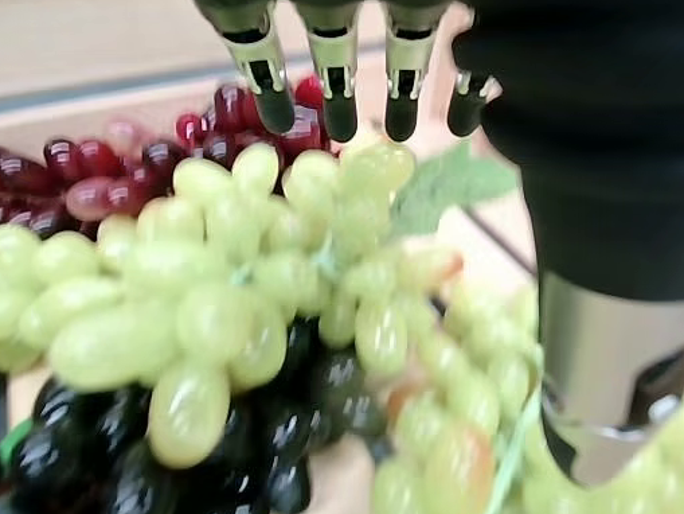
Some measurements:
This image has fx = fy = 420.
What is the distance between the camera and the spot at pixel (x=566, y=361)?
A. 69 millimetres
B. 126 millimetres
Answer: A
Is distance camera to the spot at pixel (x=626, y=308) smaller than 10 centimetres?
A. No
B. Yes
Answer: B
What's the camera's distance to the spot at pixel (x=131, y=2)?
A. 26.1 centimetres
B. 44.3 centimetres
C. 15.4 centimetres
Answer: A
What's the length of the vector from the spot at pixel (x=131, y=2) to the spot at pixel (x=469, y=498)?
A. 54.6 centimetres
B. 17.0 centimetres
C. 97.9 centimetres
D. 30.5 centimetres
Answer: D
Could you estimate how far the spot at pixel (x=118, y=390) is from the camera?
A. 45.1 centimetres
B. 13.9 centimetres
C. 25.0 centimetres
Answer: B
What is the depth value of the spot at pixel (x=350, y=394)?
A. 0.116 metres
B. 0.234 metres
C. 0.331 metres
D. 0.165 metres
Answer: D
